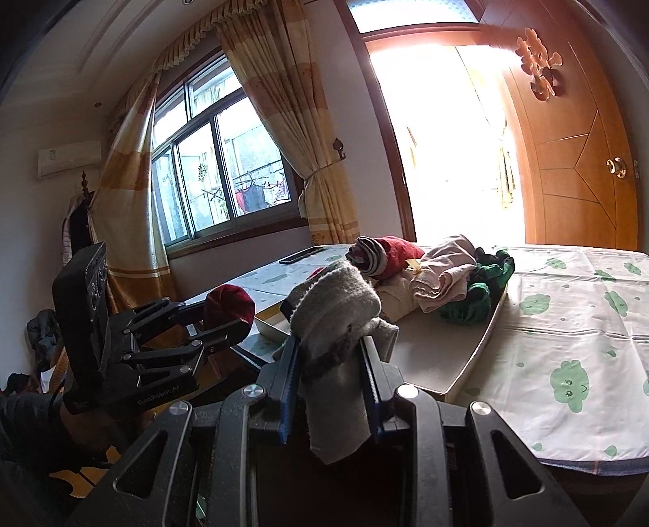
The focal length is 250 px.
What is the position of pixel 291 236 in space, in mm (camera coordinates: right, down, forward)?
(-223, -270, 1540)

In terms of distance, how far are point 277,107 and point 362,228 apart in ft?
2.970

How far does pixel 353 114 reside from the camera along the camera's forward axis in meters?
1.194

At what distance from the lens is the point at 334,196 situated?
134.3 cm

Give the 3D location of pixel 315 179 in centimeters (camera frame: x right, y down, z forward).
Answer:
(-6.6, -56.1, 132.6)

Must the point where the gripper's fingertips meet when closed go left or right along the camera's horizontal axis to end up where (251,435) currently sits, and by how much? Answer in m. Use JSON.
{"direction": "left", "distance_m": 0.026}

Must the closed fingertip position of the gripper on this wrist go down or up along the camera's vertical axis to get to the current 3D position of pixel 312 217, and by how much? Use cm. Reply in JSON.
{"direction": "up", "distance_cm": 38.1}

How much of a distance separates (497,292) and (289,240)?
1383 mm

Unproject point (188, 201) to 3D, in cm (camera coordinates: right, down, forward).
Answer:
(-128.1, -71.9, 198.0)

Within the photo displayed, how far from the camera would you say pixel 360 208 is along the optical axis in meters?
1.401

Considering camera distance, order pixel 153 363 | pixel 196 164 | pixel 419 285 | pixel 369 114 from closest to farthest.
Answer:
pixel 153 363
pixel 419 285
pixel 369 114
pixel 196 164

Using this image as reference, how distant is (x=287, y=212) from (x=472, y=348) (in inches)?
58.88

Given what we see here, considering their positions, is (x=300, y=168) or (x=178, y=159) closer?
(x=300, y=168)

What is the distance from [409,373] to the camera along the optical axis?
0.234m

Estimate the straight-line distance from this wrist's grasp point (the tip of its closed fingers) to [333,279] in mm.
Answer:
37

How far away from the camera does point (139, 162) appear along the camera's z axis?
1561 millimetres

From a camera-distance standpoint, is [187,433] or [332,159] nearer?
[187,433]

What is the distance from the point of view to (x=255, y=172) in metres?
1.663

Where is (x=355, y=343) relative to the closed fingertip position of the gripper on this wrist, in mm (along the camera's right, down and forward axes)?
(13, -6, -12)

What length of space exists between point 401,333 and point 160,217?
2679 mm

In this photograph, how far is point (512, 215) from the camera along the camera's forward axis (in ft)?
7.467

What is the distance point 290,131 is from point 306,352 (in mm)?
1442

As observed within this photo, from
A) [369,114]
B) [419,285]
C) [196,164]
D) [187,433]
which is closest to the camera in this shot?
[187,433]

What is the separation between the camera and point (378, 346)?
128 mm

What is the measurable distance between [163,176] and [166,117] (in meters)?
0.641

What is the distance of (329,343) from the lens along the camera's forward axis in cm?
11.1

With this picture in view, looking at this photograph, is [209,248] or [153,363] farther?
[209,248]
